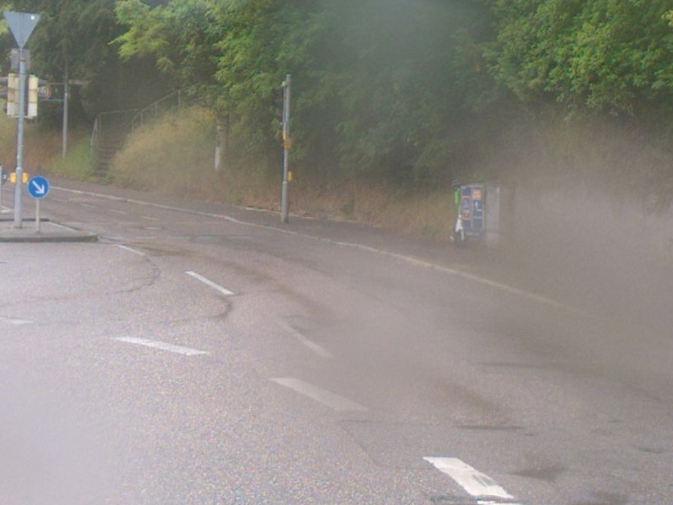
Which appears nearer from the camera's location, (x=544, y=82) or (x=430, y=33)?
(x=544, y=82)

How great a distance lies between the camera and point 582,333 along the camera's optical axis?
15123 millimetres

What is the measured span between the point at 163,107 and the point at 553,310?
38.6 meters

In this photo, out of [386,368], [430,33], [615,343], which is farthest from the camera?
[430,33]

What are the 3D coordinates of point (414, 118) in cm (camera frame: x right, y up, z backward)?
(176, 289, -3254)

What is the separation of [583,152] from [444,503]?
16.5m

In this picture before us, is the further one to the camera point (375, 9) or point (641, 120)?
point (375, 9)

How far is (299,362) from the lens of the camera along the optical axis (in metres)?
12.3

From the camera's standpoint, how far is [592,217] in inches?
935

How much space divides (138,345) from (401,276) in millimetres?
9096

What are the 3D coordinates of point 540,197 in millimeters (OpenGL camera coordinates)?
(3617, 928, -25770)

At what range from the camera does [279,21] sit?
37.4 metres

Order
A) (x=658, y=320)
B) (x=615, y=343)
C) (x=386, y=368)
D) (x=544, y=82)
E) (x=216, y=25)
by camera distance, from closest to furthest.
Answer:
(x=386, y=368)
(x=615, y=343)
(x=658, y=320)
(x=544, y=82)
(x=216, y=25)

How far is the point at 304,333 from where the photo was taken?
14.7m

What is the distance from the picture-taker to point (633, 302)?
1721 centimetres

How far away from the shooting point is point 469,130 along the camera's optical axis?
91.1ft

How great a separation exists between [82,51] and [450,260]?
3019 centimetres

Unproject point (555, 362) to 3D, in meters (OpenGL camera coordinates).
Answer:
(1.95, -0.93, -12.99)

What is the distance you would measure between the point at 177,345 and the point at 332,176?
2287cm

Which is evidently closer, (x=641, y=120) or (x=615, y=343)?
(x=615, y=343)

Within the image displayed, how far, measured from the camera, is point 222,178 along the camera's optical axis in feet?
136

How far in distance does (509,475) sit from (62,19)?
44.6 metres

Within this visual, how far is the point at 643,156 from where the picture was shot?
2167cm
